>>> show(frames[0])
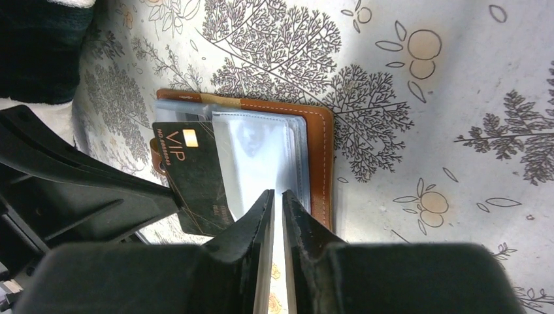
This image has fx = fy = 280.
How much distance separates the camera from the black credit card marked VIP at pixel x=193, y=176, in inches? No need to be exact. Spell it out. seven inches
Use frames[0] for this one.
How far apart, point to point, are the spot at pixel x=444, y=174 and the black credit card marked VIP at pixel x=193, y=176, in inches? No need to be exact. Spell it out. six inches
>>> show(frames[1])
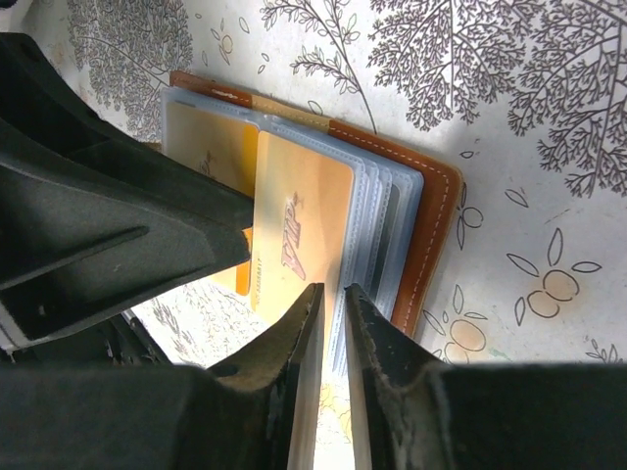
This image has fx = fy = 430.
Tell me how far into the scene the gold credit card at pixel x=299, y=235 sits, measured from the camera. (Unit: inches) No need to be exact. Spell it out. seven inches
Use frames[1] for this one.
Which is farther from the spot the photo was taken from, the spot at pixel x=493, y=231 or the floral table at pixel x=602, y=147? the spot at pixel x=493, y=231
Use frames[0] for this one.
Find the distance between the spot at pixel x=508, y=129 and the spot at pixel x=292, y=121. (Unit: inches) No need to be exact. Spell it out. three inches
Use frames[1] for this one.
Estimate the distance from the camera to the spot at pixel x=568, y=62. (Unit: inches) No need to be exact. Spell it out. four inches
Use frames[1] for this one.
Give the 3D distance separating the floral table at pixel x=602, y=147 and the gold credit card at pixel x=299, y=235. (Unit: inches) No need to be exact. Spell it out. four inches
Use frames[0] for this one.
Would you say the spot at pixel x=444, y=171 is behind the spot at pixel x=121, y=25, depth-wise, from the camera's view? no
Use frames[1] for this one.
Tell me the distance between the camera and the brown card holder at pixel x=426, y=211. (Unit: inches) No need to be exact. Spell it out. five inches
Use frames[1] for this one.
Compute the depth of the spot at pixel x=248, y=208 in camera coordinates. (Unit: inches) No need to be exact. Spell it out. seven inches
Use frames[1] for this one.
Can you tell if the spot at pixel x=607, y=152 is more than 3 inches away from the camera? yes
